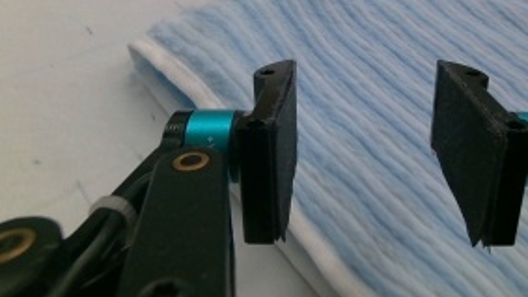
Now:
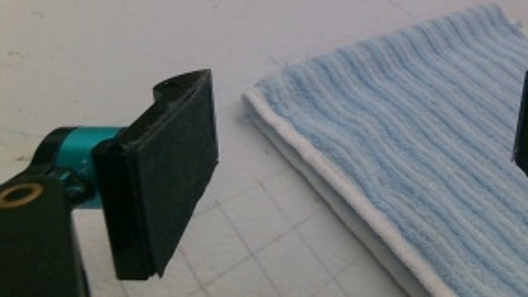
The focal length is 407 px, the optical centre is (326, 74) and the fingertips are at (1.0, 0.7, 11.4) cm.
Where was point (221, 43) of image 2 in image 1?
out of view
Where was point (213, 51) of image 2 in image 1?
out of view
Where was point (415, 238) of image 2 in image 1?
[316, 215]
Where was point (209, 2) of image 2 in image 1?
out of view
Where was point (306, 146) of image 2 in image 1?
[204, 93]
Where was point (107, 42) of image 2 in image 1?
out of view
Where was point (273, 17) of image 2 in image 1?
out of view
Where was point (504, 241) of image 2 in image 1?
[429, 209]
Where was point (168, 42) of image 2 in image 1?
out of view
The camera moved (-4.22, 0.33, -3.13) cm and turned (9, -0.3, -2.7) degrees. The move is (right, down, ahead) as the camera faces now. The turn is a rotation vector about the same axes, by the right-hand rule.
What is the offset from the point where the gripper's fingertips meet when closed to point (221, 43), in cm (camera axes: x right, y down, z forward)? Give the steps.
Match in image 1: out of view, so can't triangulate
Estimated depth ≈ 23.8 cm
Right of the camera = (x − centre x) × depth ÷ focal length = (221 − 326) × 23.8 ÷ 407 = -6.1 cm
Down from the camera = (y − centre y) × depth ÷ focal length = (43 − 74) × 23.8 ÷ 407 = -1.8 cm
From the fingertips = (right, down, depth) − fingertips = (-6.1, -1.8, 23.8) − (1.0, 0.7, 11.4) = (-7.1, -2.5, 12.4) cm
Would the fingertips close on that exact spot? no
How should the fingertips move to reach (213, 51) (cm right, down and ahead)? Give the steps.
Match in image 1: out of view, so can't triangulate
Estimated depth ≈ 23.1 cm
Right of the camera = (x − centre x) × depth ÷ focal length = (213 − 326) × 23.1 ÷ 407 = -6.4 cm
Down from the camera = (y − centre y) × depth ÷ focal length = (51 − 74) × 23.1 ÷ 407 = -1.3 cm
From the fingertips = (right, down, depth) − fingertips = (-6.4, -1.3, 23.1) − (1.0, 0.7, 11.4) = (-7.4, -2.0, 11.7) cm
Would the fingertips close on that exact spot? no
